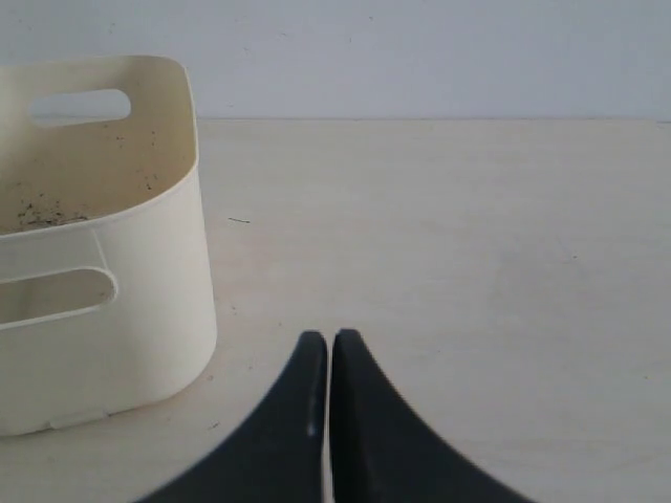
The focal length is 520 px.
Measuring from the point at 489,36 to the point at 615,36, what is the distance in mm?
140

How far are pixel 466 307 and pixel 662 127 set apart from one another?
1.391 feet

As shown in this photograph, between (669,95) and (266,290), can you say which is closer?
(266,290)

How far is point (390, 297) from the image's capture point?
0.39 meters

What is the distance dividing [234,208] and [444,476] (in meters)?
0.45

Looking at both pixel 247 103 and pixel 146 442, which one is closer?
pixel 146 442

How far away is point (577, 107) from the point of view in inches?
25.12

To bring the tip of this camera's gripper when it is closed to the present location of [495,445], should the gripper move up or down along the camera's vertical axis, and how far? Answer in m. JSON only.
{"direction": "down", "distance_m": 0.089}

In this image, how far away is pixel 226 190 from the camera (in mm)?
524

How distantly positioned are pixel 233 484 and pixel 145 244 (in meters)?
0.19

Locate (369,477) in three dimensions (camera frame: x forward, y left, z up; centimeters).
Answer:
(6.4, -0.4, -3.0)

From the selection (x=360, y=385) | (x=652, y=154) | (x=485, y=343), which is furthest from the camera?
(x=652, y=154)

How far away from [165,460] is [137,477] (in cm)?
1.5

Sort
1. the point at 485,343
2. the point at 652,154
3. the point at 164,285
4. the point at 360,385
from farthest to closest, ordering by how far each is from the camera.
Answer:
the point at 652,154 > the point at 485,343 > the point at 164,285 > the point at 360,385

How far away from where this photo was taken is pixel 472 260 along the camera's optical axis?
1.393 feet

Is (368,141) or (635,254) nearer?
(635,254)

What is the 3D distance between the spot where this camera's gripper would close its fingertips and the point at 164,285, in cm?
15.5

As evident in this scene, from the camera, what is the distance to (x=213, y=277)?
0.41 meters

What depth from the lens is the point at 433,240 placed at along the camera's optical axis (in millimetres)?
448

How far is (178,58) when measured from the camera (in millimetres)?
627

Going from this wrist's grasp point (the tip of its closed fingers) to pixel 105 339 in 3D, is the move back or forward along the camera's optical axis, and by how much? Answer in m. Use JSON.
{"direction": "forward", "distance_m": 0.135}

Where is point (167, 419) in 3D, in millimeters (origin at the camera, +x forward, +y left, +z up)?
(308, 99, -112)

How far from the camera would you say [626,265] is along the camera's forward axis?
416mm

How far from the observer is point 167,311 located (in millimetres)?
263

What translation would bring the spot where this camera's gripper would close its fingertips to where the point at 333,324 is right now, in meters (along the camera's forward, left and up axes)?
(0.249, 0.000, -0.036)

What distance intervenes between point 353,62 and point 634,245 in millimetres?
362

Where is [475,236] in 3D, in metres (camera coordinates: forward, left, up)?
(0.451, -0.123, -0.005)
